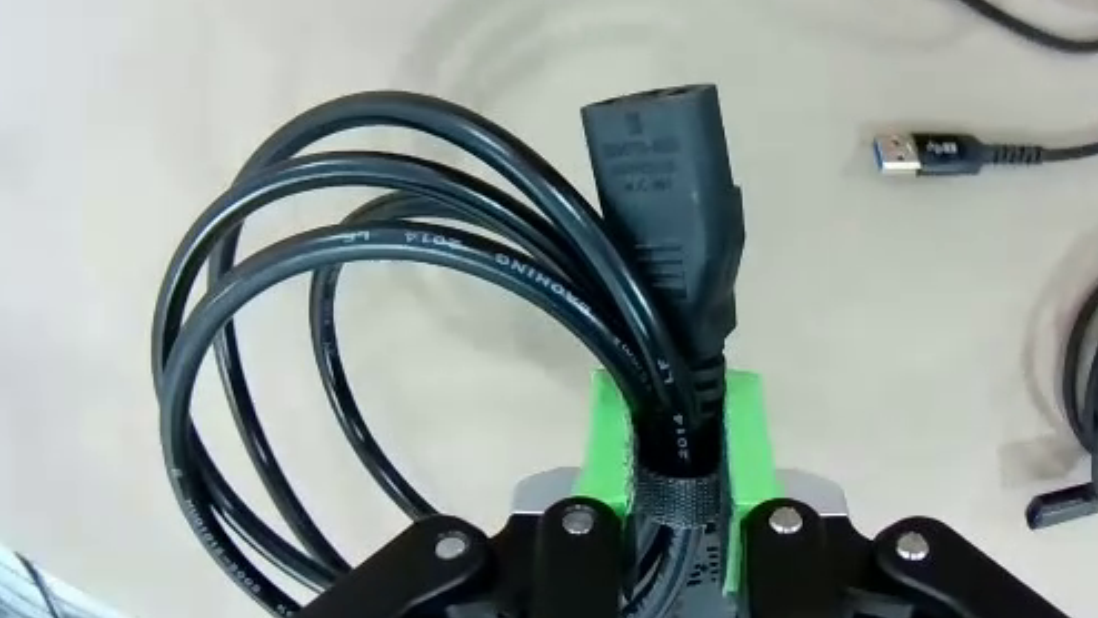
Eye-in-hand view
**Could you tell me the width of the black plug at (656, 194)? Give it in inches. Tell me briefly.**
The real width of the black plug at (656, 194) is roughly 0.8 in.

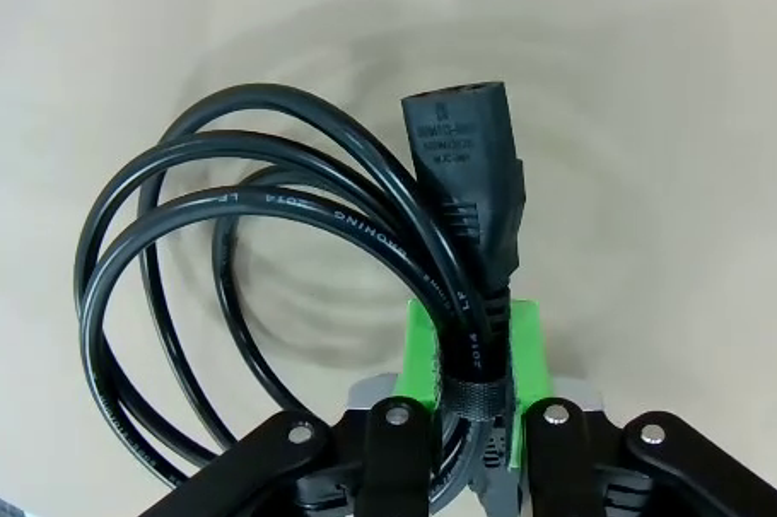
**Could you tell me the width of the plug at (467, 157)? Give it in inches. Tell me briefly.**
The real width of the plug at (467, 157) is roughly 0.7 in.

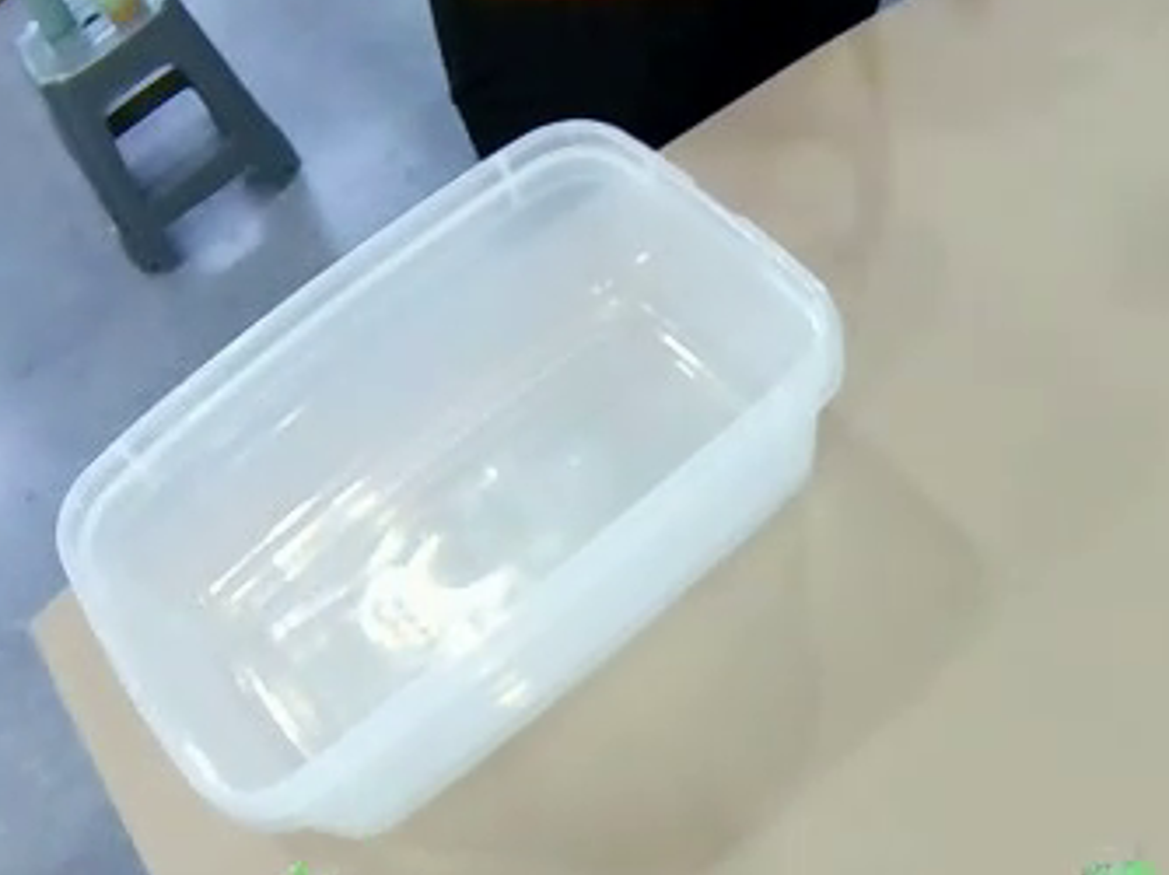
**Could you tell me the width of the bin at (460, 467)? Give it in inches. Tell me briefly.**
The real width of the bin at (460, 467) is roughly 8.9 in.

